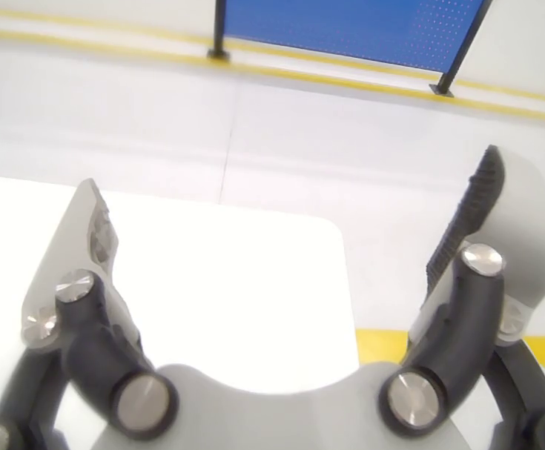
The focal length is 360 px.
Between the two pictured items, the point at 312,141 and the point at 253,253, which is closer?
the point at 253,253

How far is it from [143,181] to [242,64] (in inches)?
39.57

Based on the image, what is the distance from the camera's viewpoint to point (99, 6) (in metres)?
1.83

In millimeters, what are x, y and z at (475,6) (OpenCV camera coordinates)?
(1149, -1219, 1755)

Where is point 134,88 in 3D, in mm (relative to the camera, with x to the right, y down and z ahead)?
(-680, -658, 1675)

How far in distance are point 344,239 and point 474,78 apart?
1.67m

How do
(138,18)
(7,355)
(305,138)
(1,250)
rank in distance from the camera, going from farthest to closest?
(138,18) > (305,138) > (1,250) > (7,355)

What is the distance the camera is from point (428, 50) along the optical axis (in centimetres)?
197.2

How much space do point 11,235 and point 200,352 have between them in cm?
26.0

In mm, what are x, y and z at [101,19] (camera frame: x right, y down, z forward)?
(-994, -1162, 1891)

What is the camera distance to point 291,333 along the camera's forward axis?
0.39 meters

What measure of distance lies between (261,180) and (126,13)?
135.4 centimetres

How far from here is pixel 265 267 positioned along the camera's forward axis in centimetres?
43.9

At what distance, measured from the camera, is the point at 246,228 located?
471 mm

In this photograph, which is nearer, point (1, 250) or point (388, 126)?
point (1, 250)

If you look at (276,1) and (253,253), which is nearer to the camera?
(253,253)

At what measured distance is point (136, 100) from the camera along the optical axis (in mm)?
1623

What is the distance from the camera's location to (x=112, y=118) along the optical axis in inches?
60.21

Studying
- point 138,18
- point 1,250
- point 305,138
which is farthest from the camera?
point 138,18

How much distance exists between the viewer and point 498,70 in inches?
81.80

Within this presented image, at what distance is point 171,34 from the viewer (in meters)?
1.95

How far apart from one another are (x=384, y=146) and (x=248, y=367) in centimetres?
149.4

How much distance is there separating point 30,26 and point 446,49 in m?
2.44
